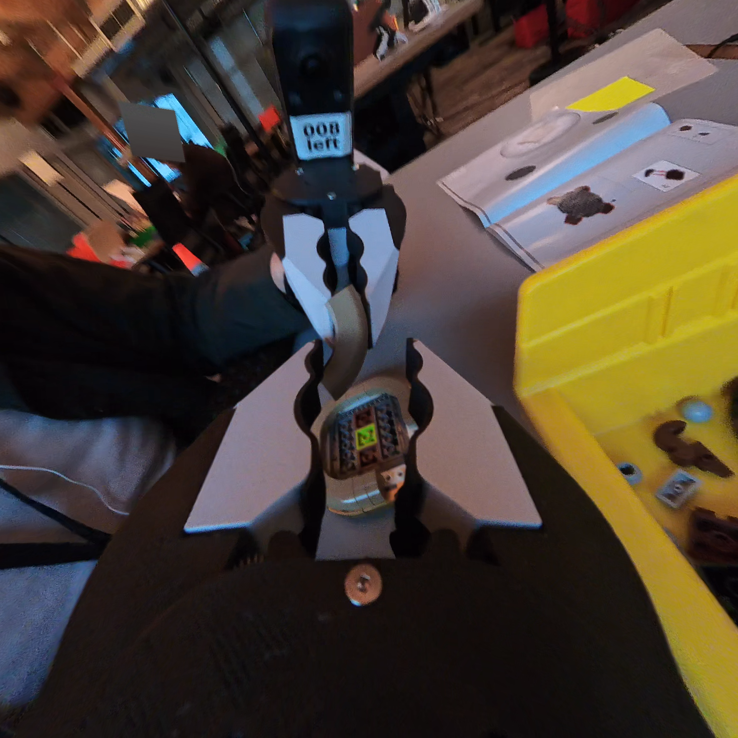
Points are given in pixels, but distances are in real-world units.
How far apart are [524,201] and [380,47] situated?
1.735m

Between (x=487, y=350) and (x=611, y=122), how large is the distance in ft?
0.935

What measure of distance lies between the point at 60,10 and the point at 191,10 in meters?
1.585

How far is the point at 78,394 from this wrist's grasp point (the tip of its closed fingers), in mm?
300

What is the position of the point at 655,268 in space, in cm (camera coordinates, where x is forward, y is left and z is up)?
(10.5, -9.7, 3.4)

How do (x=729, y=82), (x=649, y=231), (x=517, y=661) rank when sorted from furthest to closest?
(x=729, y=82) > (x=649, y=231) > (x=517, y=661)

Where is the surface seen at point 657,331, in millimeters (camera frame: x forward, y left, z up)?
(121, -113, 14)

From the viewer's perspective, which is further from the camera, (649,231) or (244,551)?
(649,231)

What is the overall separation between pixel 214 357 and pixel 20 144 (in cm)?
685.5

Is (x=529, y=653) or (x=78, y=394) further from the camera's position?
(x=78, y=394)

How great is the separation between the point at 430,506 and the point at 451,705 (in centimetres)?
3.3

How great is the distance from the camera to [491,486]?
0.070m

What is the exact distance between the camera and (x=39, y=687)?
0.211 metres

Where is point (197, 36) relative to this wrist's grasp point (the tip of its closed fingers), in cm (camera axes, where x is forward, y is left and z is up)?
(466.0, 266.1, 515.3)

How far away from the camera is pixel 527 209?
301mm

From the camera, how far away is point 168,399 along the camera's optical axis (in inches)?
13.74

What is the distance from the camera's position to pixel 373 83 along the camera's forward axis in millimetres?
1234

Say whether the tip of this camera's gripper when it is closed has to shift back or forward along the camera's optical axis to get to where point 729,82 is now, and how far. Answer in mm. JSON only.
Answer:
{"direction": "forward", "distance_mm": 124}

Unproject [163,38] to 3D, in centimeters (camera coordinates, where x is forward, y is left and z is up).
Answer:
(463.3, 308.0, 494.9)

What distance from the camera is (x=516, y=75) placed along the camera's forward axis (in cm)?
283.3

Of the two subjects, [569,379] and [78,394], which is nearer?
[569,379]

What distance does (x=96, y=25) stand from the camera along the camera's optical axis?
4.217 meters

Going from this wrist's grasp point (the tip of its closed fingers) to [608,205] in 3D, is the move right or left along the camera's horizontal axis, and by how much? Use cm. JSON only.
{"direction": "right", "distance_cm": 19.8}

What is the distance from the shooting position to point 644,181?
250 mm

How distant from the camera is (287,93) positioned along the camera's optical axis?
180 mm

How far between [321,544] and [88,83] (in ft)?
24.986

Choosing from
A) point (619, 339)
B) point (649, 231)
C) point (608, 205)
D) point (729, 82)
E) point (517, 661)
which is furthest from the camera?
point (729, 82)
